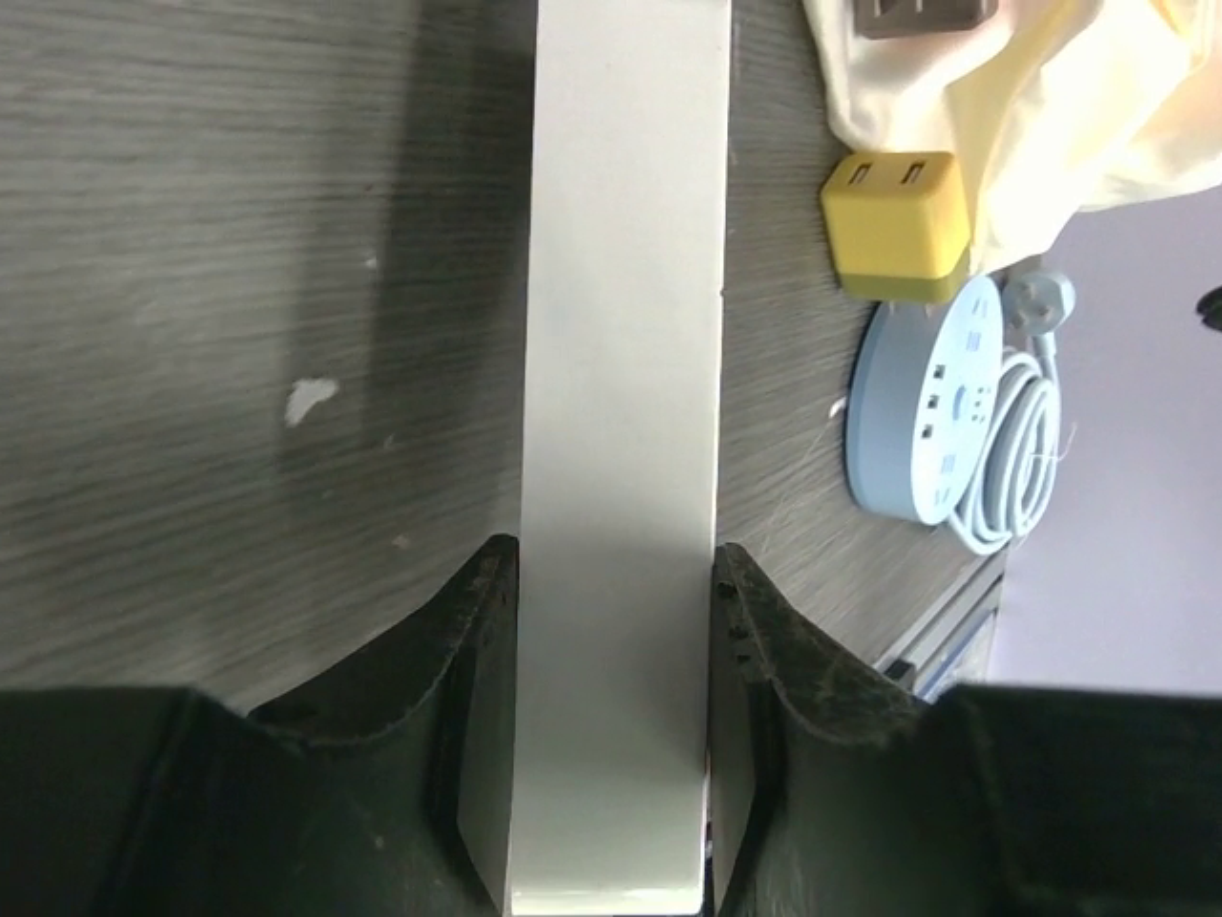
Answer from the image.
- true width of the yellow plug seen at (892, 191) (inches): 1.8
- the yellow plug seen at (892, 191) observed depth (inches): 10.2
